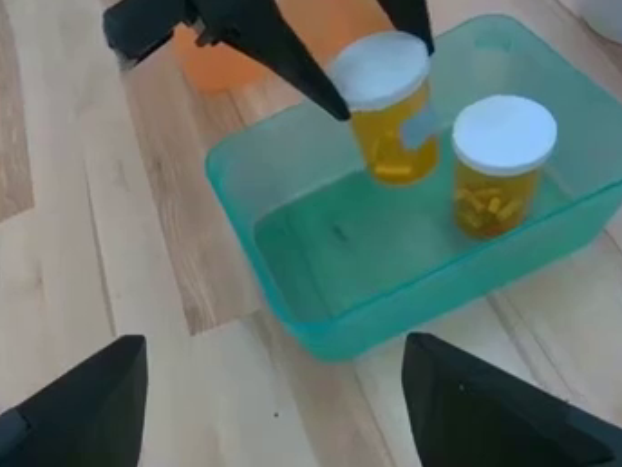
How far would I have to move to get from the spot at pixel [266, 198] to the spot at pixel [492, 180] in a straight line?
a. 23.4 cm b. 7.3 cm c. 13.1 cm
c.
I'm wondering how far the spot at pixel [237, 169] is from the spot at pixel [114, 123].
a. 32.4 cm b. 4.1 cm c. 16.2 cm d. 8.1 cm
c.
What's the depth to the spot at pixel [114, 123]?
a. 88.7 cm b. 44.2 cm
b.
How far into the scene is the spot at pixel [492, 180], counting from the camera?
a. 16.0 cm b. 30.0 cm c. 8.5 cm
b.
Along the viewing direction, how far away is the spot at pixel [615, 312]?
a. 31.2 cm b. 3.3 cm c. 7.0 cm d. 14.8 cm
a.
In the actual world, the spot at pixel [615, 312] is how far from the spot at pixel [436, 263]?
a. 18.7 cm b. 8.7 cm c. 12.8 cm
b.
